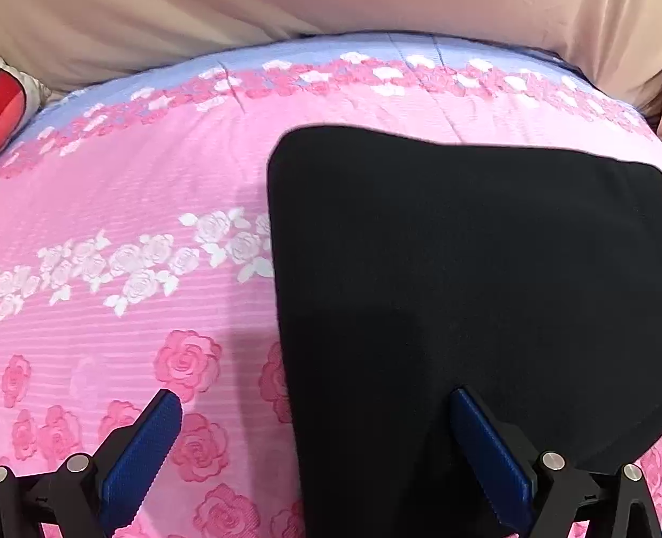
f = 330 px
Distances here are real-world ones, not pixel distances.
[request] For the log: distance between the spot at pixel (242, 299) and the spot at pixel (329, 354)? Use a full sentence.
[reply] The vector from the spot at pixel (242, 299) to the spot at pixel (329, 354) has a length of 2.8 in.
[request] Which is further into the scene, the spot at pixel (329, 354) or the spot at pixel (231, 300)? Use a full sentence.
[reply] When the spot at pixel (329, 354) and the spot at pixel (231, 300) are compared by camera distance, the farther is the spot at pixel (231, 300).
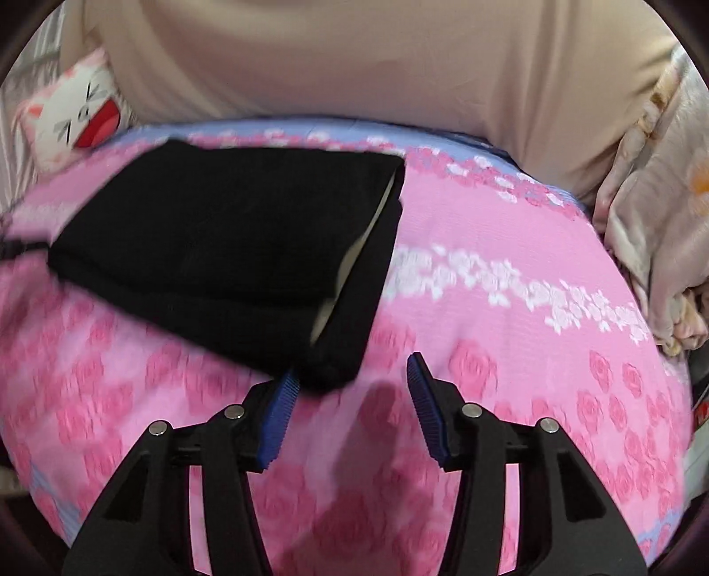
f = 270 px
[request] For the log: distance between the spot at pixel (304, 515) and the spot at pixel (130, 321)? Use a full sentence.
[reply] The vector from the spot at pixel (304, 515) to the spot at pixel (130, 321) has a length of 6.0 in.
[request] Which is further into the scene, the spot at pixel (376, 488) or the spot at pixel (502, 285)? Use a full sentence.
[reply] When the spot at pixel (376, 488) and the spot at pixel (502, 285) are compared by camera distance, the farther is the spot at pixel (502, 285).
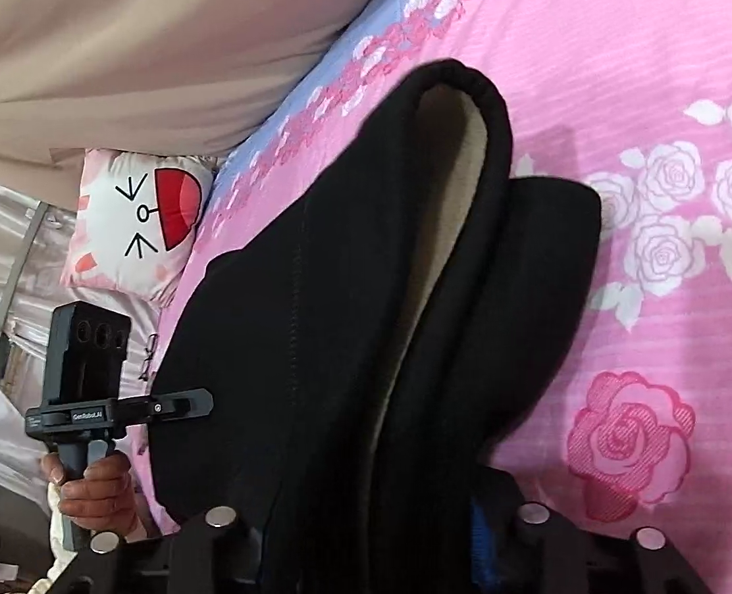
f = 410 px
[request] For the log: distance between the spot at pixel (461, 247) and the spot at pixel (192, 272)? Use a full sentence.
[reply] The vector from the spot at pixel (461, 247) to the spot at pixel (192, 272) has a length of 29.5 in.
[request] Which is further into the scene, the spot at pixel (309, 125) or the spot at pixel (192, 272)? Use a full sentence.
[reply] When the spot at pixel (309, 125) and the spot at pixel (192, 272) are compared by camera distance, the farther is the spot at pixel (192, 272).
